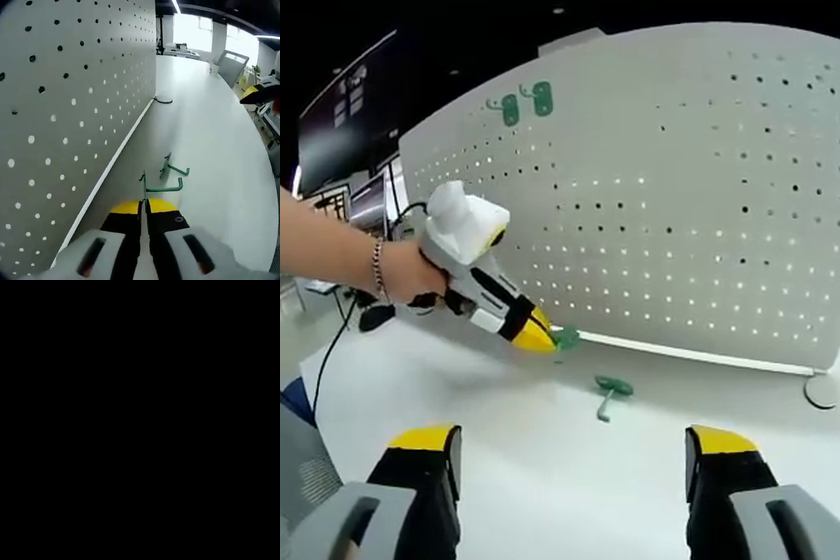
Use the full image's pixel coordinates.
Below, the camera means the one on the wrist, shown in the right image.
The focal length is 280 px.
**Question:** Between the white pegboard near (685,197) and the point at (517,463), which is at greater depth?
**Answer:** the white pegboard near (685,197)

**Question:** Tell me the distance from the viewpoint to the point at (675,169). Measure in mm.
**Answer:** around 241 millimeters

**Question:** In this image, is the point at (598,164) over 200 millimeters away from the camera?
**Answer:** yes

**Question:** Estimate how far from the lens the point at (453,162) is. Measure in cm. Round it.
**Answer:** around 40 centimeters

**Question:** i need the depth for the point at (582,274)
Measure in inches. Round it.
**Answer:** around 14 inches

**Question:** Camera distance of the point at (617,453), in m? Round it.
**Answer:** around 0.21 meters

